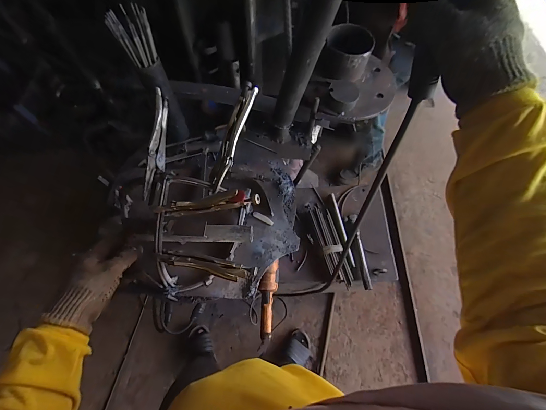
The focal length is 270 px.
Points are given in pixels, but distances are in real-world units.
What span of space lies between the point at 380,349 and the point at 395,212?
2.139 ft

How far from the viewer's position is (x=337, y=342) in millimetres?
1221

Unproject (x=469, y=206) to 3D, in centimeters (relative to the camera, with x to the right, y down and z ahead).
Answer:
(19.2, 0.2, 27.0)

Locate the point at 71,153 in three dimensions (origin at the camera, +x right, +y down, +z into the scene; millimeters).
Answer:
(-1171, -299, 1531)

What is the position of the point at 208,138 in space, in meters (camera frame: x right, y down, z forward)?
(-0.161, -0.164, 0.665)

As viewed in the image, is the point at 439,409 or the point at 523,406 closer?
the point at 523,406

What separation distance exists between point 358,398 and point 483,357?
0.374 ft

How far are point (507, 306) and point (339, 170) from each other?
4.394ft

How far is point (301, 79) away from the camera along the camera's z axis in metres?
0.508

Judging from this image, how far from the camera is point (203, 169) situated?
0.610 m

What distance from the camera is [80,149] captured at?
59.91 inches

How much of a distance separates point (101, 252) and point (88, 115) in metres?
1.437

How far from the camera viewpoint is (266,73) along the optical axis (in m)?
0.911

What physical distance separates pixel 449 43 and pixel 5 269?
1989mm

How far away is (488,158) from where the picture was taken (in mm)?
254

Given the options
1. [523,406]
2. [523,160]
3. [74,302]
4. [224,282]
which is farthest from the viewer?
[224,282]

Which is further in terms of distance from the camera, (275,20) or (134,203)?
(275,20)

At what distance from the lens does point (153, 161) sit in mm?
465

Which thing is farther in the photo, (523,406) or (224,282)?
(224,282)

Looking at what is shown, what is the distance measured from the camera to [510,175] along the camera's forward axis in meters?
0.241

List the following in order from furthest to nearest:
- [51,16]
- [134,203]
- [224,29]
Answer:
1. [51,16]
2. [224,29]
3. [134,203]

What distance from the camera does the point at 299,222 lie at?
0.896 m

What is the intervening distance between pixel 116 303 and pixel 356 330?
109.7cm
